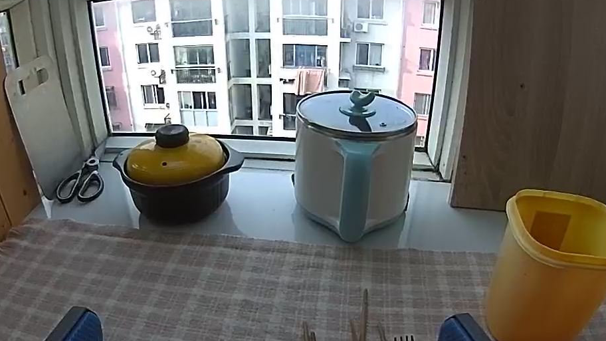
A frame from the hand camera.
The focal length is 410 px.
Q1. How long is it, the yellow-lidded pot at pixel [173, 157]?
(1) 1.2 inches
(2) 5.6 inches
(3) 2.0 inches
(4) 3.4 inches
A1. 2

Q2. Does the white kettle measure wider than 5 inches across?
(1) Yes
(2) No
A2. 1

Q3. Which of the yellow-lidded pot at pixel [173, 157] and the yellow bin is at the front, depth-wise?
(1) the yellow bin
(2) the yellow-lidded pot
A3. 1

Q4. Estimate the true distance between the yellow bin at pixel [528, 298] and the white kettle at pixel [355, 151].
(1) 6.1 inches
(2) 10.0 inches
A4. 2

